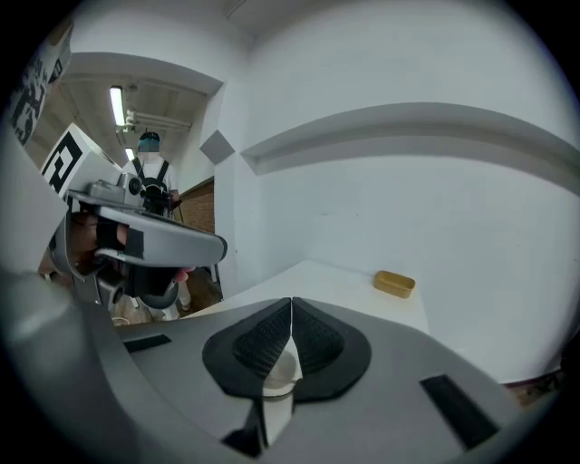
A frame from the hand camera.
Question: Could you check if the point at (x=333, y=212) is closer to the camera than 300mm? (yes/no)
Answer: No

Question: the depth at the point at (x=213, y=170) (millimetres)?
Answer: About 1344mm

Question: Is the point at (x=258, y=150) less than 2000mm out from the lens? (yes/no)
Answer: Yes

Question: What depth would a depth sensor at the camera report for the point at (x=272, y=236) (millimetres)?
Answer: About 1004mm

